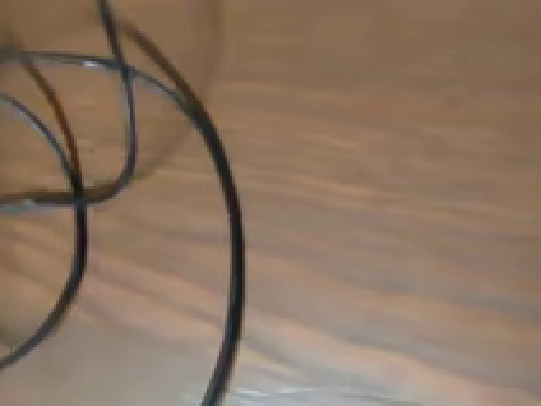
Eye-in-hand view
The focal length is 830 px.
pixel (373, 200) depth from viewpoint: 368 mm.
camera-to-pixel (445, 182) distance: 358 mm.
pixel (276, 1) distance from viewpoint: 386 mm.
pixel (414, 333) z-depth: 360 mm.
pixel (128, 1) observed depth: 413 mm.
